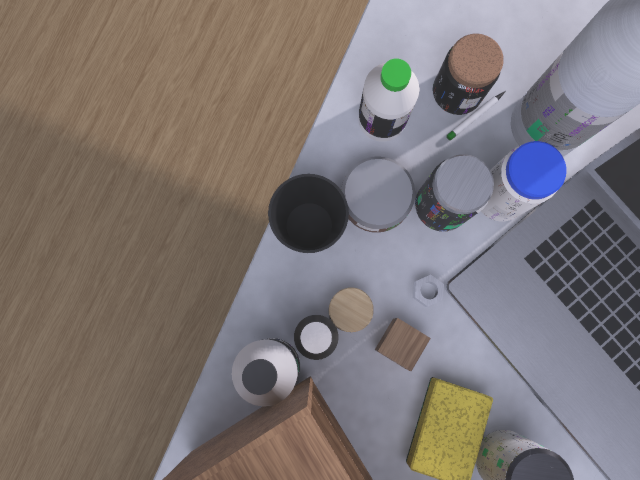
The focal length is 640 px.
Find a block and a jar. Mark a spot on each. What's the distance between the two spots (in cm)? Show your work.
Block: pixel (402, 344), depth ≈ 69.8 cm
Jar: pixel (468, 73), depth ≈ 68.3 cm
Gap across the image ≈ 30.0 cm
Depth gap = 69.8 - 68.3 = 1.5 cm
Total distance = √(gap across the image² + depth gap²) = √(30.0² + 1.5²) = 30.0 cm
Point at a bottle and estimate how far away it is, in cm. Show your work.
Pixel: (266, 371)
Edge pixels: (232, 372), (298, 372)
Apparent span = 298 - 232 = 66 px
Actual span ≈ 6.2 cm
Distance from the camera = focal length × actual span / apparent span = 640 × 6.2 / 66 = 60.1 cm
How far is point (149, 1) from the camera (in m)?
1.550
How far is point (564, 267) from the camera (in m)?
0.742
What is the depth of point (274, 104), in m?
1.516
